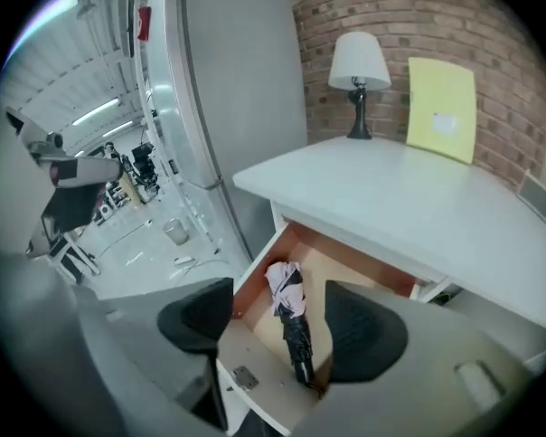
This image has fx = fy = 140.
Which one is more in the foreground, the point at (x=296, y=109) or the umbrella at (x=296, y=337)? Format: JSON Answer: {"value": "umbrella at (x=296, y=337)"}
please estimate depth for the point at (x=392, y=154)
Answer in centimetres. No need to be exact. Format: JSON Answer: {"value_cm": 23}
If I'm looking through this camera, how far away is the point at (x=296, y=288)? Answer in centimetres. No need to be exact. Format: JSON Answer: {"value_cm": 27}
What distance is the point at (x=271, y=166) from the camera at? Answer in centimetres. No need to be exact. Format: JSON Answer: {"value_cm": 23}
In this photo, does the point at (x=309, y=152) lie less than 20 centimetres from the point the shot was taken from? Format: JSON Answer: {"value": false}
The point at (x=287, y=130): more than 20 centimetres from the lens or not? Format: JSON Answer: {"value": true}
